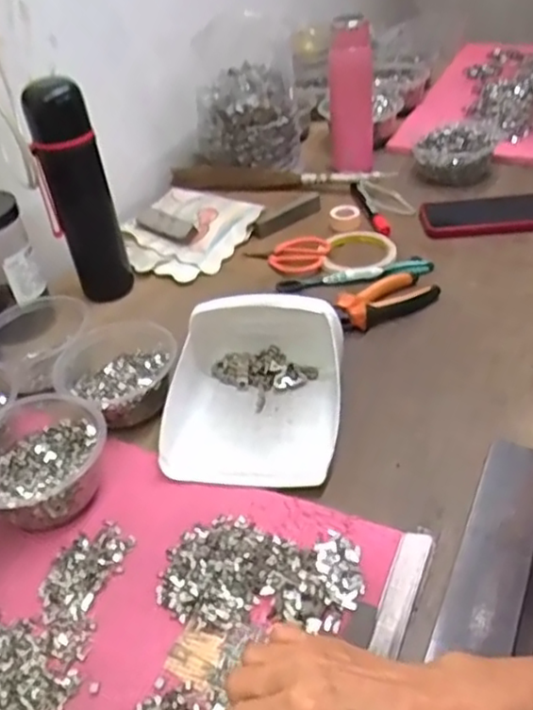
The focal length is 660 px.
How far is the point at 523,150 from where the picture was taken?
100.0 centimetres

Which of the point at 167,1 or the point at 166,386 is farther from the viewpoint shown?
the point at 167,1

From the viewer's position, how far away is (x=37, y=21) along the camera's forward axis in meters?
0.771

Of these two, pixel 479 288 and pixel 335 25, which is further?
pixel 335 25

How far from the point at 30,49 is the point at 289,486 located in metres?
0.602

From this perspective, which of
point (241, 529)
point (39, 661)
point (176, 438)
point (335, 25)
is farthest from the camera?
point (335, 25)

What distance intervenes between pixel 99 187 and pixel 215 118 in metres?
0.298

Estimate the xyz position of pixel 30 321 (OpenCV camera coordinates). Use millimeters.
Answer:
(-265, -37, 744)

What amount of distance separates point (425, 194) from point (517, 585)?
61.1 centimetres

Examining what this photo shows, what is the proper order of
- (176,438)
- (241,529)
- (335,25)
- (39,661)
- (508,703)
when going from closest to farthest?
(508,703) → (39,661) → (241,529) → (176,438) → (335,25)

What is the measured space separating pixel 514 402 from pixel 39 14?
688mm

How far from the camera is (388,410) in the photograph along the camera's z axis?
614mm

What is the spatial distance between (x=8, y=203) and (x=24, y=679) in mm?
482

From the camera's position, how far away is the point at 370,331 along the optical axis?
704mm

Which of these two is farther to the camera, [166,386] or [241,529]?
[166,386]

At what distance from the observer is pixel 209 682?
43.1 cm

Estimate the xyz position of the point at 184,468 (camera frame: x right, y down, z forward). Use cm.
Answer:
(-6.9, 9.5, 56.1)

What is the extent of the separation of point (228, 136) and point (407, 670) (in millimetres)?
803

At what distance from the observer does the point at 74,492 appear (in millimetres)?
518

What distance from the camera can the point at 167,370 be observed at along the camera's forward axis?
0.614 meters

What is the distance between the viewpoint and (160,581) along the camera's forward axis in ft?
1.599

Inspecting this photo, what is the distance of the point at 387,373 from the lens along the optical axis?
0.653 meters

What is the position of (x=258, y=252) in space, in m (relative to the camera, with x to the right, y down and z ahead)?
(-0.011, -0.133, 0.850)
